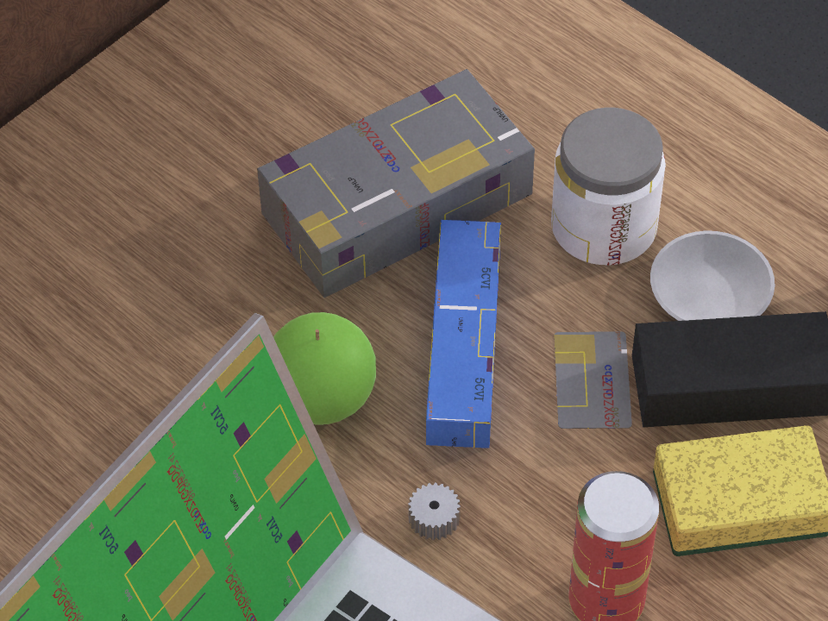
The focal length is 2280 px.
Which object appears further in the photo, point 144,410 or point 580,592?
point 144,410

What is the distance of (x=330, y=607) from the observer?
1.572 m

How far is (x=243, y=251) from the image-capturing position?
69.58 inches

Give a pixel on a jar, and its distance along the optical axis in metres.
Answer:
(607,186), 1.676 metres

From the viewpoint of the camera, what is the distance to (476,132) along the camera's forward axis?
176.0 centimetres

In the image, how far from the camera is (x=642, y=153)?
66.55 inches

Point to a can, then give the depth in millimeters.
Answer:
(612, 548), 1473 millimeters

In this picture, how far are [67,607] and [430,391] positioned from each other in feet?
1.175

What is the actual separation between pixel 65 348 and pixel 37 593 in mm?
370

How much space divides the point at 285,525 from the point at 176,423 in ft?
0.477

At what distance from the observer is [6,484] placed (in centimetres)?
164.6

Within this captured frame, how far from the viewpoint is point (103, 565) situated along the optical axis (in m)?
1.413

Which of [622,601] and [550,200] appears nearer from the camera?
[622,601]

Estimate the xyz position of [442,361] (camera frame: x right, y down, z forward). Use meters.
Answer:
(0.021, 0.038, 1.663)

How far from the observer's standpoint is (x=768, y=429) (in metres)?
1.667

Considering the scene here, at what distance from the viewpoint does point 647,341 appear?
1662 mm

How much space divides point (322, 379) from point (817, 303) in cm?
39.4

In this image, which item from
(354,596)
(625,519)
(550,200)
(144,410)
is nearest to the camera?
(625,519)

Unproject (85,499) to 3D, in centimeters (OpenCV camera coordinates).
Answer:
(-20.1, 11.6, 139.1)
